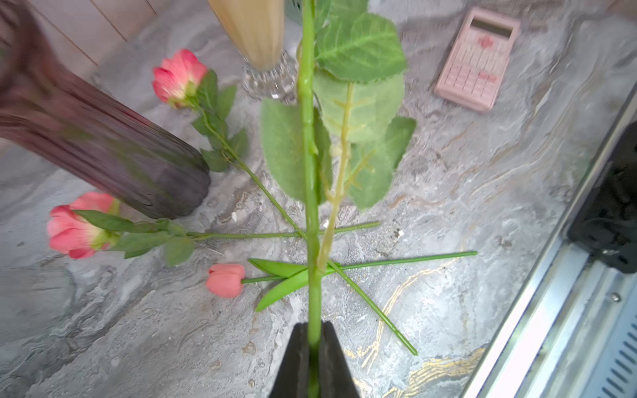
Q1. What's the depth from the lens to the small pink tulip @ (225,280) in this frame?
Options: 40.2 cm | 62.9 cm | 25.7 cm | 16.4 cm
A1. 25.7 cm

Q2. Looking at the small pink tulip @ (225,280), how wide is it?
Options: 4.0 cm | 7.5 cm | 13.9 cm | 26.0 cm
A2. 4.0 cm

